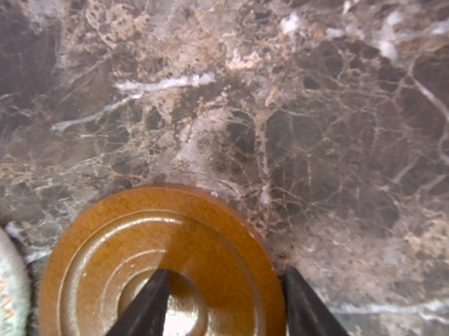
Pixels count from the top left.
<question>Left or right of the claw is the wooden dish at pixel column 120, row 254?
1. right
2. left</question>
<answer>2.</answer>
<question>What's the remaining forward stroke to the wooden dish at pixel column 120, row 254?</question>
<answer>0.5 centimetres</answer>
